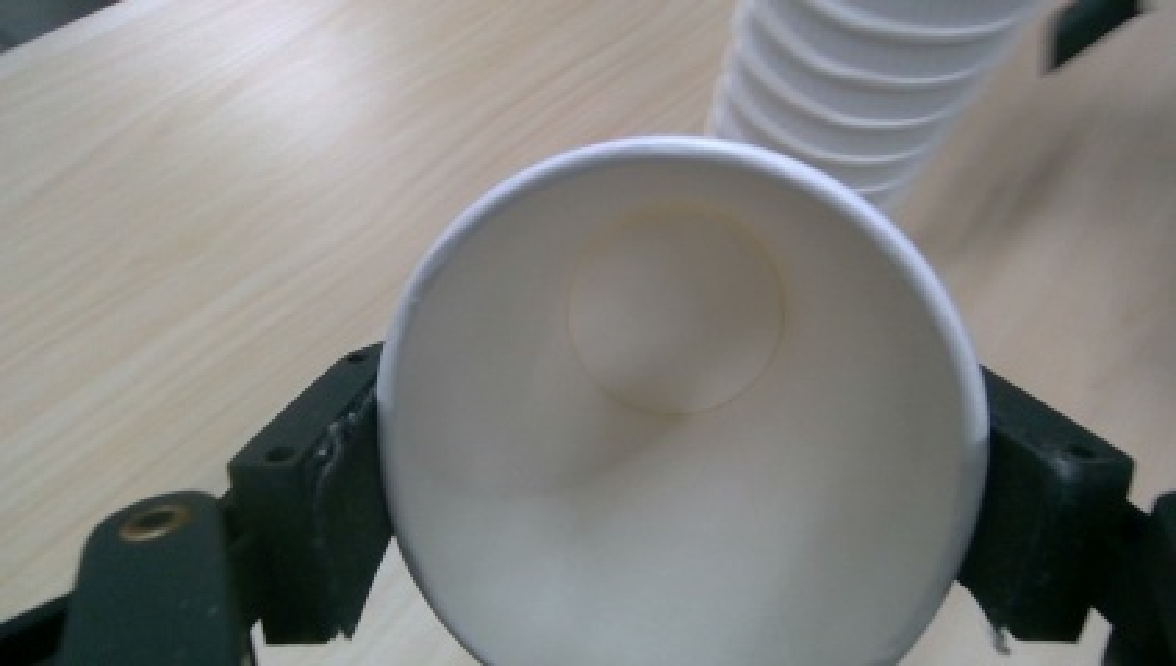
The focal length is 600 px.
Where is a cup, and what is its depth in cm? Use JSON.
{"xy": [680, 392], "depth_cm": 13.2}
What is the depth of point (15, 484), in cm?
22.2
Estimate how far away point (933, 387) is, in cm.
7.7
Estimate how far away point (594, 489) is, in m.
0.112
